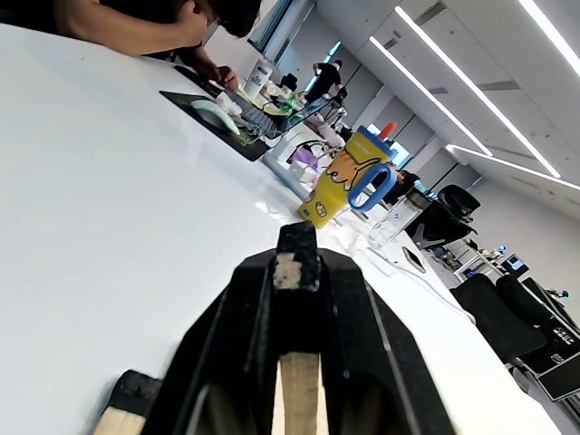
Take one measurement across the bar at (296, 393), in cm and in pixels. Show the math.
Real span ≈ 1.1 cm
Edge pixels: (283, 393), (318, 393)
Apparent span = 318 − 283 = 35 px
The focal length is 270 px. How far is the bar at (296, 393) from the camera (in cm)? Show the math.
Depth = focal length × real span / apparent span = 270 × 1.1 / 35 = 8.5 cm
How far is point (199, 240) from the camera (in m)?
0.288
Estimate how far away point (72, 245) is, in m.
0.193
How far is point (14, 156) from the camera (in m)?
0.217
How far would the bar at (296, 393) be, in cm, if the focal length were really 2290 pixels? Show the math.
Depth = focal length × real span / apparent span = 2290 × 1.1 / 35 = 72.0 cm
